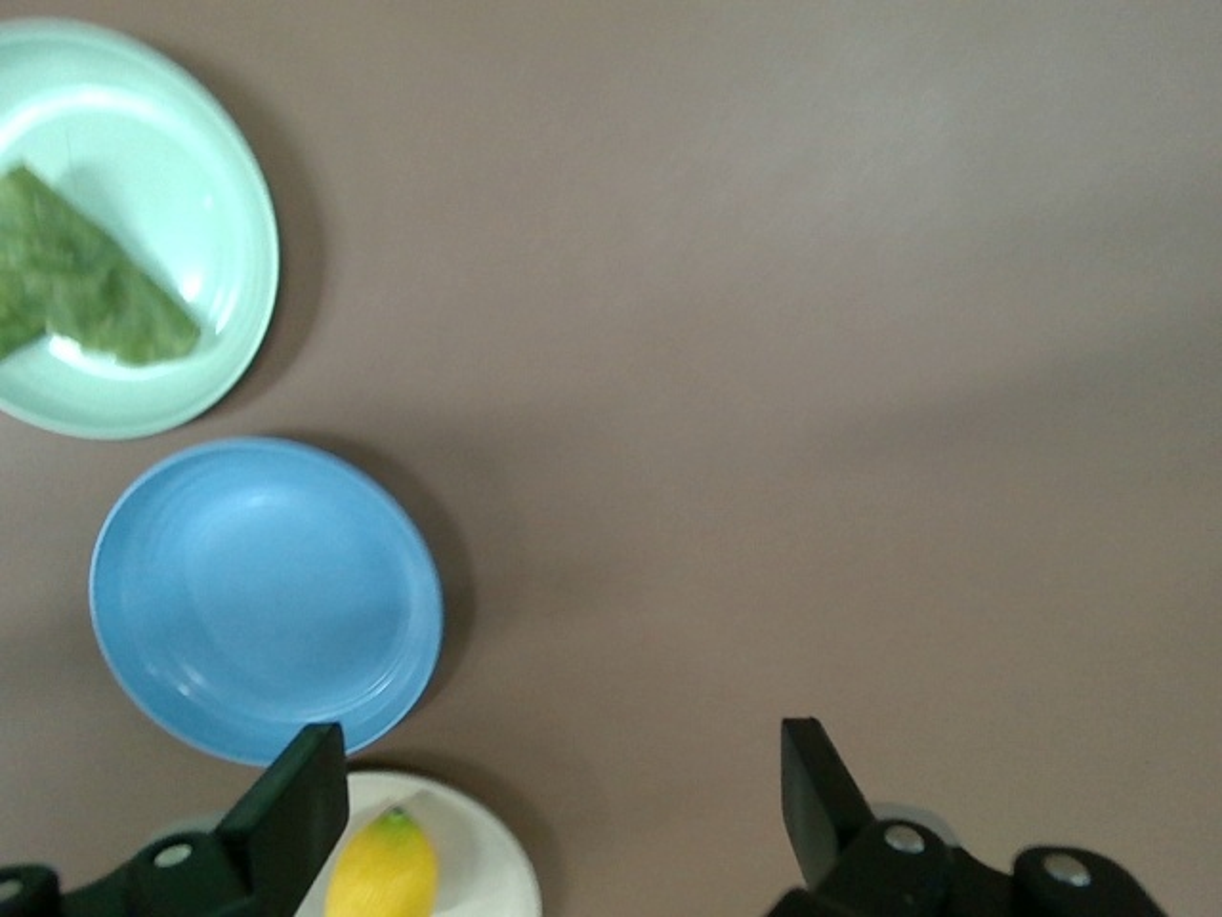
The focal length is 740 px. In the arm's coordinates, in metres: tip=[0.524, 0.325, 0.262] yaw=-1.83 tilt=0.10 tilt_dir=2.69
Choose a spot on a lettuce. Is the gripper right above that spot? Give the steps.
Lettuce: at (86, 279)
Where the gripper would land: (601, 465)
Gap right in the picture ≈ -0.261 m
Gap up in the picture ≈ 0.108 m
Picture right, in the arm's axes = (cos(yaw), sin(yaw)) = (cos(-1.83), sin(-1.83)) = (-0.256, -0.967)
Picture up, in the arm's axes = (-sin(yaw), cos(yaw)) = (0.967, -0.256)
Move = gap right × picture right + gap up × picture up = -0.261 × (-0.256, -0.967) + 0.108 × (0.967, -0.256) = (0.171, 0.225) m
New position = tip + move = (0.524, 0.325) + (0.171, 0.225) = (0.695, 0.550) m
Distance to move = √(0.171² + 0.225²) = 0.283 m
Lined up (within 0.02 m)? 0.283 ≥ 0.02, so no
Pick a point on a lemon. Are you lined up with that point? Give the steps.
Lemon: at (382, 870)
Where the gripper would land: (601, 465)
Gap right in the picture ≈ -0.131 m
Gap up in the picture ≈ -0.232 m
Picture right, in the arm's axes = (cos(yaw), sin(yaw)) = (cos(-1.83), sin(-1.83)) = (-0.256, -0.967)
Picture up, in the arm's axes = (-sin(yaw), cos(yaw)) = (0.967, -0.256)
Move = gap right × picture right + gap up × picture up = -0.131 × (-0.256, -0.967) + (-0.232) × (0.967, -0.256) = (-0.191, 0.186) m
New position = tip + move = (0.524, 0.325) + (-0.191, 0.186) = (0.333, 0.511) m
Distance to move = √((-0.191)² + 0.186²) = 0.267 m
Lined up (within 0.02 m)? 0.267 ≥ 0.02, so no
